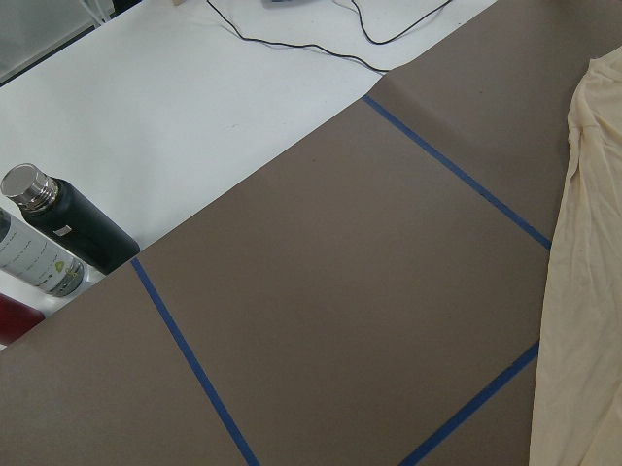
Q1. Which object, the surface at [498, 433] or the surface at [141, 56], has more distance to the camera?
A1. the surface at [141, 56]

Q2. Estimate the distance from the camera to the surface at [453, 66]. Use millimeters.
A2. 667 mm

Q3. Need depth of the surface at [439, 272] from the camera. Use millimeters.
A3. 524 mm

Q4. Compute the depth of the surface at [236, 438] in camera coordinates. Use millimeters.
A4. 478 mm

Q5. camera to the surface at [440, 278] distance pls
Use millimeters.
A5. 521 mm

